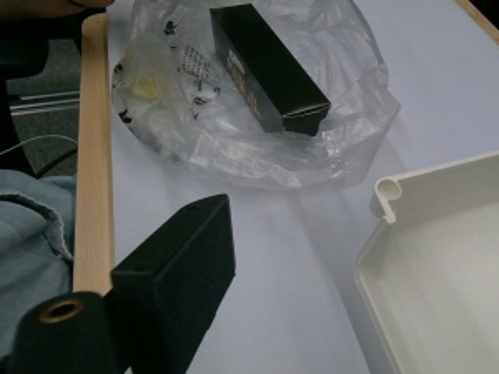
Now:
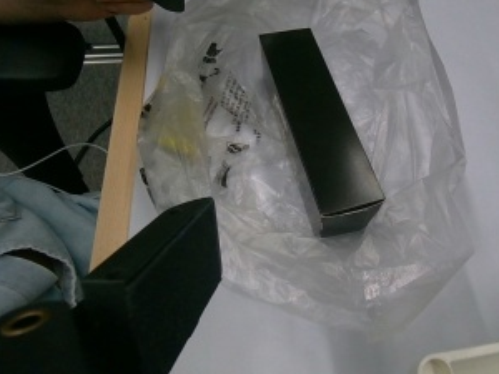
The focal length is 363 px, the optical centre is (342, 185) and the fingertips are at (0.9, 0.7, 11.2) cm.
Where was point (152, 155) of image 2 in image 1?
[130, 99]
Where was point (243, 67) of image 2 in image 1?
[197, 45]
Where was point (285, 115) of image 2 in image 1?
[241, 60]
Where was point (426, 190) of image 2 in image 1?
[360, 87]
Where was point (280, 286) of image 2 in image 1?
[257, 164]
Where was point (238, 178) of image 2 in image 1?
[207, 121]
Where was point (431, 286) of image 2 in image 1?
[376, 140]
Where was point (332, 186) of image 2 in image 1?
[288, 98]
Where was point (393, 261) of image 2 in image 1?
[345, 131]
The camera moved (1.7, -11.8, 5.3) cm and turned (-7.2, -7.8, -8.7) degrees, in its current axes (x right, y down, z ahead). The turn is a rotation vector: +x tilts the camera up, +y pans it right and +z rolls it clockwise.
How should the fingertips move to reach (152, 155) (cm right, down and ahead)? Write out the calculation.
Same point in image 1: (130, 99)
Lens distortion: small
With the camera's turn undone = (130, 99) rotated by (7.2, 7.8, 8.7) degrees = (202, 29)
Disparity in y = 29 - 155 = -126 px
Pixels from centre = 29 - 185 = -156 px
Depth = (focal length * move down - pixels from centre * move ahead) / disparity = (363 * (-11.8) - (-156) * 5.3) / (-126) = (-4283.4 - (-826.8)) / (-126) = -3456.6 / (-126) = 27.4 cm
Right of the camera = (x - centre x) * depth / focal length = (152 - 342) * 27.4 / 363 = -14.3 cm
Down from the camera = (y - centre y) * depth / focal length = (155 - 185) * 27.4 / 363 = -2.3 cm
From the fingertips = (right, down, depth) - fingertips = (-14.3, -2.3, 27.4) - (0.9, 0.7, 11.2) = (-15.2, -3.0, 16.2) cm
Between the fingers? no
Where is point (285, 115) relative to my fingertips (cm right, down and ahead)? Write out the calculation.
Same point in image 1: (241, 60)
Lens distortion: small
With the camera's turn undone = (241, 60) rotated by (7.2, 7.8, 8.7) degrees = (312, 0)
Disparity in y = 0 - 115 = -115 px
Pixels from centre = 0 - 185 = -185 px
Depth = (focal length * move down - pixels from centre * move ahead) / disparity = (363 * (-11.8) - (-185) * 5.3) / (-115) = (-4283.4 - (-980.5)) / (-115) = -3302.9 / (-115) = 28.7 cm
Right of the camera = (x - centre x) * depth / focal length = (285 - 342) * 28.7 / 363 = -4.5 cm
Down from the camera = (y - centre y) * depth / focal length = (115 - 185) * 28.7 / 363 = -5.5 cm
From the fingertips = (right, down, depth) - fingertips = (-4.5, -5.5, 28.7) - (0.9, 0.7, 11.2) = (-5.4, -6.2, 17.5) cm
Between the fingers? no
